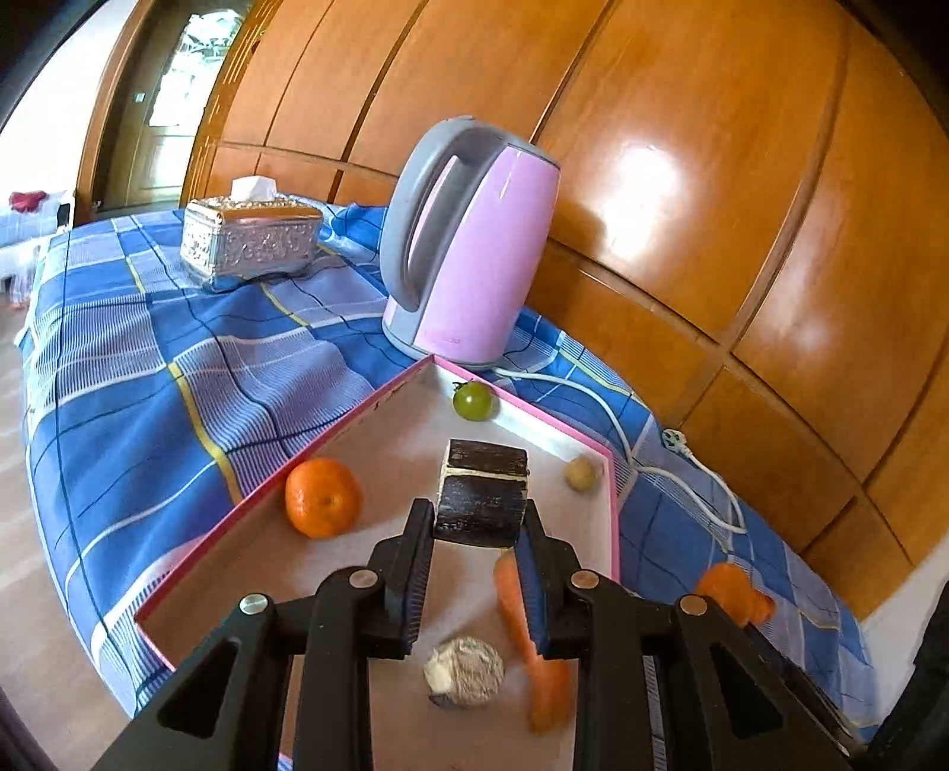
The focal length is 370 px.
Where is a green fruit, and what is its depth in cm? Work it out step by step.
Pixel: (473, 400)
Edges: (452, 401), (493, 401)
Size in the image = 493 - 452 = 41 px
Real size ≈ 3.4 cm
Distance from the camera = focal length · real size / size in the image = 370 · 3.4 / 41 = 30.7 cm
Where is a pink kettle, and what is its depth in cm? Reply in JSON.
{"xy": [466, 226], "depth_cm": 29.3}
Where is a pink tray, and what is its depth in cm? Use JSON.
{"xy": [393, 440], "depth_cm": 25.2}
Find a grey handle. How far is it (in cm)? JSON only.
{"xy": [469, 140], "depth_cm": 23.5}
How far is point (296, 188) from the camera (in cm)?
66.1
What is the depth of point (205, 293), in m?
0.319
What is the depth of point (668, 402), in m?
0.479
